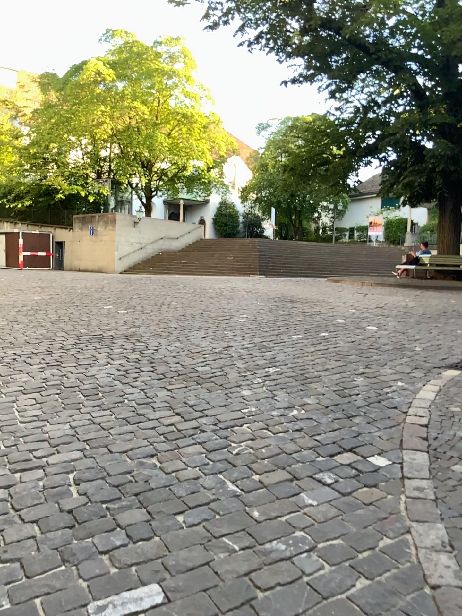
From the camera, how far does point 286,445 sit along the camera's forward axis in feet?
10.7

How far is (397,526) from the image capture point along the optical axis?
7.83 feet

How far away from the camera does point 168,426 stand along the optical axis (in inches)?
138

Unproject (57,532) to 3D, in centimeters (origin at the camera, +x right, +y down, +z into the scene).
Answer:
(-76, 102, 226)

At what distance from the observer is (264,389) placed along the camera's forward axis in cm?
436

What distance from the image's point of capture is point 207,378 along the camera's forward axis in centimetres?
464

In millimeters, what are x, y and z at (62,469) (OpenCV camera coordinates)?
(-928, 931, 2828)

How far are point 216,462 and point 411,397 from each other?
199cm

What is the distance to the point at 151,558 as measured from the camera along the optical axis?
210 cm

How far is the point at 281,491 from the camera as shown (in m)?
2.69

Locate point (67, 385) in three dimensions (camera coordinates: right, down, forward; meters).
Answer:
(-1.37, 0.71, 4.31)

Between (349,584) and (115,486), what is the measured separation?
1.27 m

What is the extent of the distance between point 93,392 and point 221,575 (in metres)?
2.43

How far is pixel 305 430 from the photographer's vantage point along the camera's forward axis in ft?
11.5

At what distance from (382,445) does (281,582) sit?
153 centimetres

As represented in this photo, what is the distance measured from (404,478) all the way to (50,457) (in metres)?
2.02

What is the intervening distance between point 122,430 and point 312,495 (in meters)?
1.37

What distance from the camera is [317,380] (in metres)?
4.66
